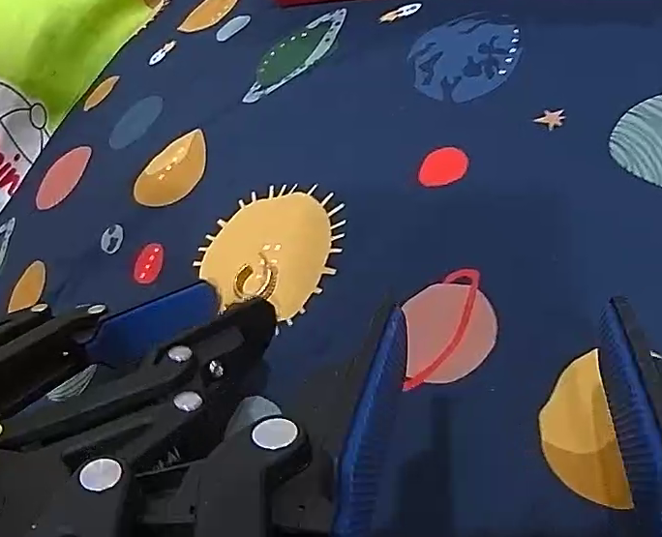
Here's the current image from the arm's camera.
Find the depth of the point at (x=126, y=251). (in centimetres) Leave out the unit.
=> 27.8
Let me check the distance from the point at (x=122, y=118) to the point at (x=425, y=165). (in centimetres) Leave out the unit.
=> 22.1
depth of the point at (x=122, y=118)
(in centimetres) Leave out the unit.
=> 35.5
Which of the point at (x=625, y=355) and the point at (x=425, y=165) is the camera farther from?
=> point at (x=425, y=165)
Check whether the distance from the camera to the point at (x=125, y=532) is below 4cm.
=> No.
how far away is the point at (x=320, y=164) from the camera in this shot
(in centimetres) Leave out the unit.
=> 24.9
